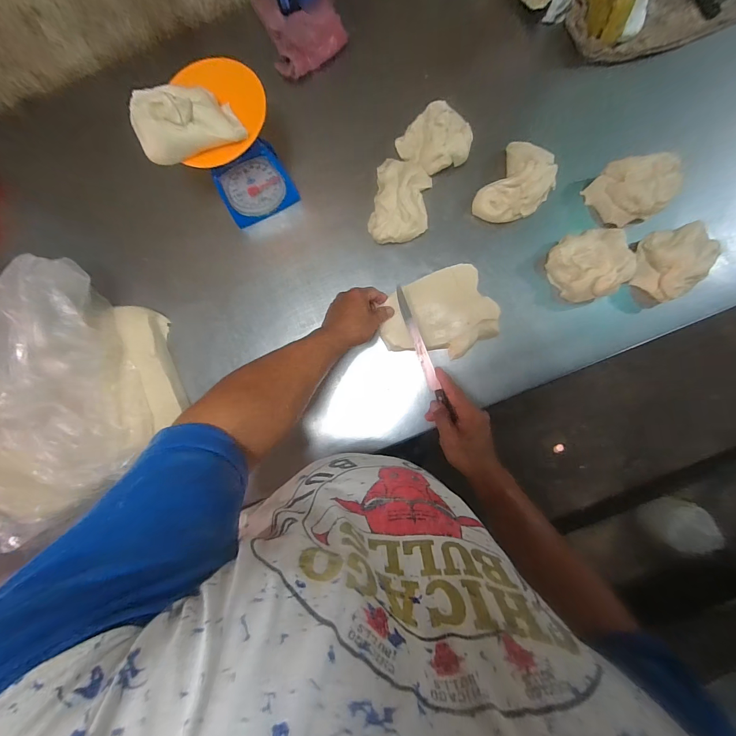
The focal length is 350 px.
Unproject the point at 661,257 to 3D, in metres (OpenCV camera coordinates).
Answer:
(0.448, -0.169, 0.527)

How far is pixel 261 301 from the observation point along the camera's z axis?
0.624 metres

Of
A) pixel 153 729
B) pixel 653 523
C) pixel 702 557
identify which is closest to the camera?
pixel 153 729

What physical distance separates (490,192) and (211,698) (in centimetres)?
66.8

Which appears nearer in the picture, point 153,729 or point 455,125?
point 153,729

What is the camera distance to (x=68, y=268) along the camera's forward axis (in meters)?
0.524

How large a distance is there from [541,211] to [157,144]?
599 millimetres

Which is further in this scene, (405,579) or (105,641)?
(405,579)

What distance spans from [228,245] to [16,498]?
55.9cm

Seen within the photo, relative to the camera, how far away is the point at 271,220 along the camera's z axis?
24.96 inches

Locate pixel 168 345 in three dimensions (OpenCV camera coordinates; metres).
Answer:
(-0.359, -0.041, 0.620)

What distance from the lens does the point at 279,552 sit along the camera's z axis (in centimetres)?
22.1

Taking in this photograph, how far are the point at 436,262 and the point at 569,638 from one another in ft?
1.707

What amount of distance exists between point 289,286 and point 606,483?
135.7 cm

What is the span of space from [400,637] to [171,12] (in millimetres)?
1006

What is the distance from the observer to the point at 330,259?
2.033 feet

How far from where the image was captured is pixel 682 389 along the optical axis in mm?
1359

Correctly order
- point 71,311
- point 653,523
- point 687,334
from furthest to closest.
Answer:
point 687,334, point 653,523, point 71,311

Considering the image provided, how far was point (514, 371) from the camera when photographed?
591 mm

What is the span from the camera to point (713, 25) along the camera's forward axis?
2.011ft

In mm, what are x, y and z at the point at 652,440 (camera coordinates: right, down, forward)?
(998, 256, 1211)

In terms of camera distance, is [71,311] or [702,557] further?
[702,557]

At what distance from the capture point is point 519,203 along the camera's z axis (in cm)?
56.5
